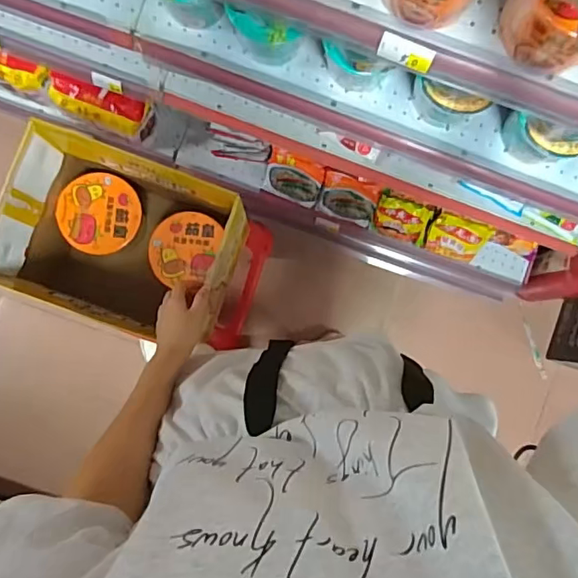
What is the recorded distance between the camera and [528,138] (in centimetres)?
77.4

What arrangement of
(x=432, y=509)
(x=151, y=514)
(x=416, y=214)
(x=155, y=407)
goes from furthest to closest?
(x=416, y=214) > (x=155, y=407) > (x=151, y=514) > (x=432, y=509)

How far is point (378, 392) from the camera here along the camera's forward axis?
49.5 centimetres

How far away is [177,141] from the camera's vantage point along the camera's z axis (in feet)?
4.25

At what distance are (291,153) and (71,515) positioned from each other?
3.068 ft

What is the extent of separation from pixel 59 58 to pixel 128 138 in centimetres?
19.6

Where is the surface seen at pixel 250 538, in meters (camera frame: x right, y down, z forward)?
(-0.021, 0.140, 0.292)

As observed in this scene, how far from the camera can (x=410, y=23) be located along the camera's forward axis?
58.5 cm

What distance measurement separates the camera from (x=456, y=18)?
0.58 m

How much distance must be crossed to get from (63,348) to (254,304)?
1.905 ft

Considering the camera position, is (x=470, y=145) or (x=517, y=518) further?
(x=470, y=145)

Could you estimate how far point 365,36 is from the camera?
0.61 metres

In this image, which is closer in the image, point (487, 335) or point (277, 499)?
point (277, 499)

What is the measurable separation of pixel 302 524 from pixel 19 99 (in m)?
1.30

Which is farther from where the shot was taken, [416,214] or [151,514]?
[416,214]

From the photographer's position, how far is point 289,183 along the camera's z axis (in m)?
1.26

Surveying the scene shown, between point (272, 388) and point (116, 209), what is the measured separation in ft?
1.75

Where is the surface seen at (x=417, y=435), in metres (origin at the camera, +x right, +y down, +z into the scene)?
(0.083, 0.094, 0.334)

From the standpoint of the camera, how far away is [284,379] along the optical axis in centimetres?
51.5

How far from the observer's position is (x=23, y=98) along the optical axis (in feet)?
4.14

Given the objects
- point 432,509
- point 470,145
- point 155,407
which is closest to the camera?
point 432,509

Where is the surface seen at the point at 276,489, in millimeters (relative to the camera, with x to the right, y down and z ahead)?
(-7, 127, 330)

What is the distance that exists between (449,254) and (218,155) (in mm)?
595
